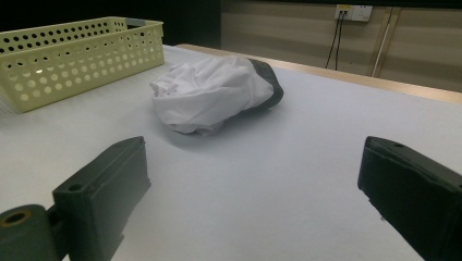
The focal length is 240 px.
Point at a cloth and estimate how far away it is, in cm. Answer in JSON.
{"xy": [213, 92], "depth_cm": 25.0}
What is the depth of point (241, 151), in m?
0.257
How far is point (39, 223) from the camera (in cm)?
5.2
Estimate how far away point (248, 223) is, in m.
0.184
